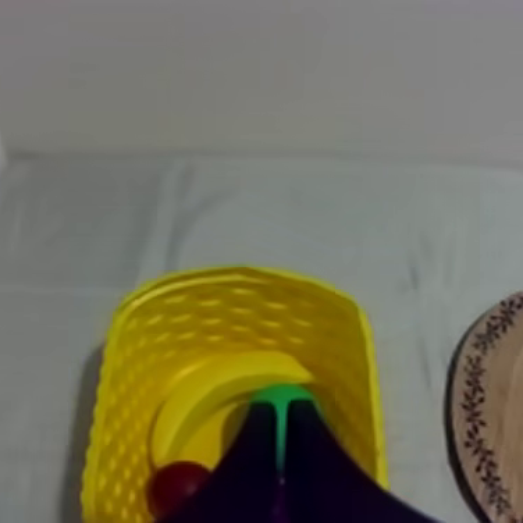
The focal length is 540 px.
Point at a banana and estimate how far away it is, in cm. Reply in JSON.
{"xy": [241, 373], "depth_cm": 44.7}
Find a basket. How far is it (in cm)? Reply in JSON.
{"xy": [207, 310], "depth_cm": 42.2}
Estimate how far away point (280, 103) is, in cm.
58.3
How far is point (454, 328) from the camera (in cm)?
49.3
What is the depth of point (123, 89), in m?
0.567
